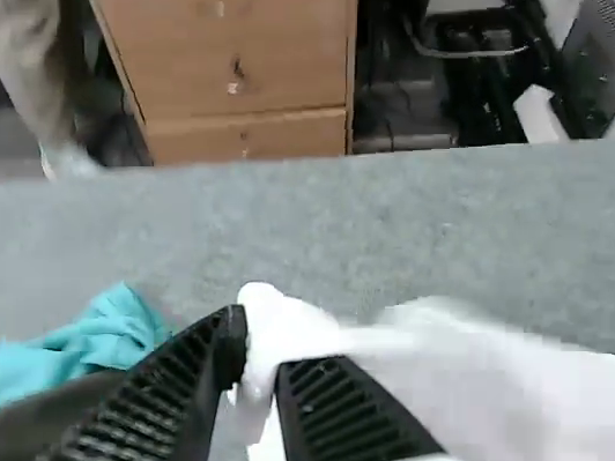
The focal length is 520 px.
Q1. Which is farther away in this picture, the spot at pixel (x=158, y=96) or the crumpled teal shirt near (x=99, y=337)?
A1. Farther: the spot at pixel (x=158, y=96)

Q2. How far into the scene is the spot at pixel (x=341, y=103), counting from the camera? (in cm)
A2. 103.2 cm.

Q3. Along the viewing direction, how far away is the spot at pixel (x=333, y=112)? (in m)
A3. About 1.043 m from the camera.

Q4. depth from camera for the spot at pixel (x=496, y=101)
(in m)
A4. Roughly 1.203 m from the viewpoint.

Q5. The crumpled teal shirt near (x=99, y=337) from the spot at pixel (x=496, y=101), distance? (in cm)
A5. Close to 106.5 cm.

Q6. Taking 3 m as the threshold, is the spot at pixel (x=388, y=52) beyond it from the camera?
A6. No

